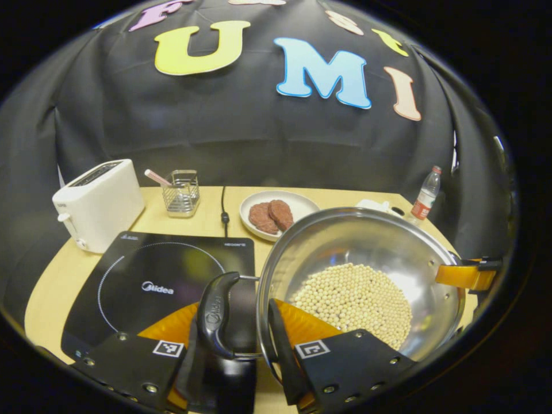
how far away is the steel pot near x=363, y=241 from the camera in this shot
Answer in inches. 10 in
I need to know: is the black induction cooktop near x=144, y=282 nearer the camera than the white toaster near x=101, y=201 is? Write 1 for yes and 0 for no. 1
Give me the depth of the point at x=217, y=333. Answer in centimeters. 8 cm
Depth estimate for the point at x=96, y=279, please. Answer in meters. 0.17 m
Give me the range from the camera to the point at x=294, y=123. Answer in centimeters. 59 cm
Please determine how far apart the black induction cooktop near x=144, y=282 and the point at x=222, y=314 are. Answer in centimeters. 20 cm
